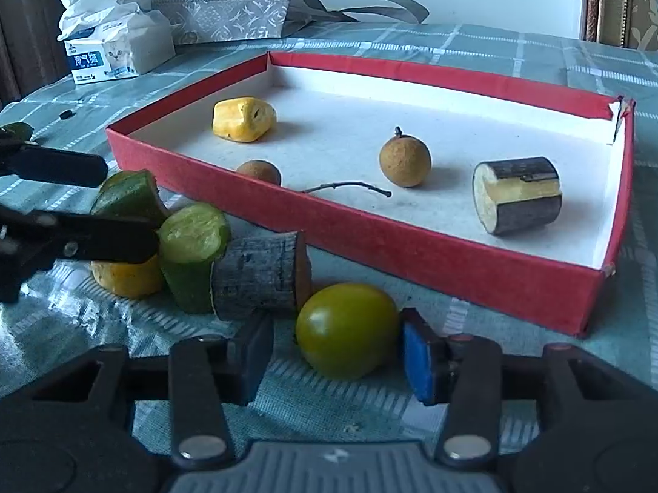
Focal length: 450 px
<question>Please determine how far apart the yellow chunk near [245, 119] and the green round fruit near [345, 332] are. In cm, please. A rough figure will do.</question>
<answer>21 cm</answer>
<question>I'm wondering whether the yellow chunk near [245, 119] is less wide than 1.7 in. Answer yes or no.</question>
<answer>yes</answer>
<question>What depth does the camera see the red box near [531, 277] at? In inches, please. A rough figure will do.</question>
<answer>It's 6 in away.</answer>
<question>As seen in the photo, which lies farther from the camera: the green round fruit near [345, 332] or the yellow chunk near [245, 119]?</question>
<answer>It's the yellow chunk.</answer>
